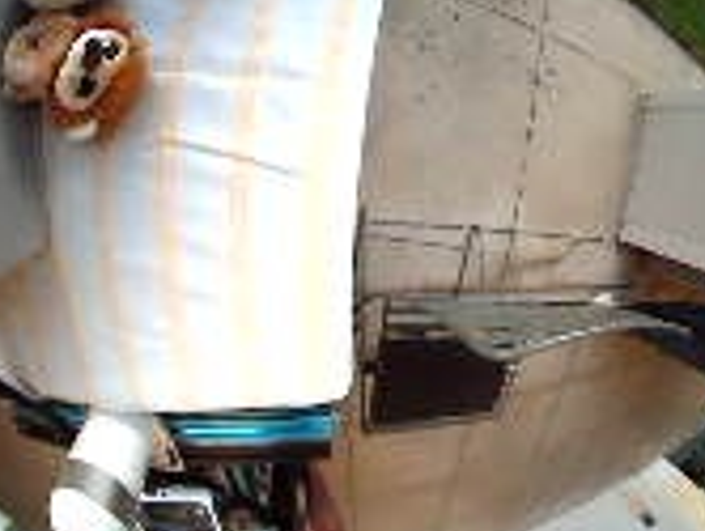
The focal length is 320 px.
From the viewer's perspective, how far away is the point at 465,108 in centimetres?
94.4

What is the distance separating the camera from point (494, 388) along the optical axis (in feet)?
2.468

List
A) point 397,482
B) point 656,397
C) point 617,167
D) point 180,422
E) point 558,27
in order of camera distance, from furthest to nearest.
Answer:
point 656,397 → point 397,482 → point 617,167 → point 558,27 → point 180,422

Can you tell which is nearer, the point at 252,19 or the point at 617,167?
the point at 252,19

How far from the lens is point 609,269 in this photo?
123.9cm

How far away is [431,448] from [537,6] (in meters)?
2.011

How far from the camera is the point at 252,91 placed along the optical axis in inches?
9.41

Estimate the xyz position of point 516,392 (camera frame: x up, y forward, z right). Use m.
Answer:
(-0.666, 1.406, 0.792)

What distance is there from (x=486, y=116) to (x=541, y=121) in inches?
9.75

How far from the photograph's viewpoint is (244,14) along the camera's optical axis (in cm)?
21.7

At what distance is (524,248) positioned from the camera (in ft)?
3.730

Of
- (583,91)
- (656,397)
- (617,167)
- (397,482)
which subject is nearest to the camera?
(583,91)

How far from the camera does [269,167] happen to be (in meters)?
0.260

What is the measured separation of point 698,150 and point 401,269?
133.9cm

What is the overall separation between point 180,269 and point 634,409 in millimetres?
3045

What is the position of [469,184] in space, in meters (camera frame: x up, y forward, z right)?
(0.282, 1.031, 0.393)

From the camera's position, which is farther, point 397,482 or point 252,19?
point 397,482

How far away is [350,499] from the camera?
1.470m

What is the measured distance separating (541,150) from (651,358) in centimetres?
195.8

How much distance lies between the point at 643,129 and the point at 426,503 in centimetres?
236.2

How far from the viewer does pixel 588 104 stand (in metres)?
0.963

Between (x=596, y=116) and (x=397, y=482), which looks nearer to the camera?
(x=596, y=116)

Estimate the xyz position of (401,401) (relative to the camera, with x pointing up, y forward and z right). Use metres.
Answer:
(-0.317, 0.711, 0.101)
